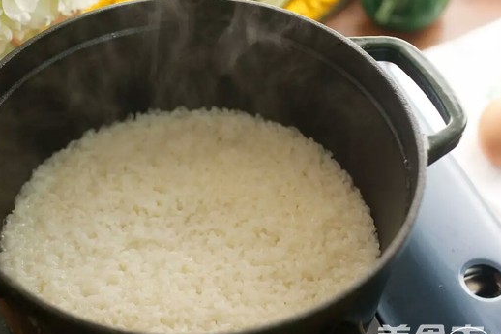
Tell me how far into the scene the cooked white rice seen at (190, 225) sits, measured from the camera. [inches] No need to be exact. The cooked white rice seen at (190, 225) sits about 25 inches away.
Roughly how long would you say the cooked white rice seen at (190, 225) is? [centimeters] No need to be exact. Best guess, 22 centimeters.
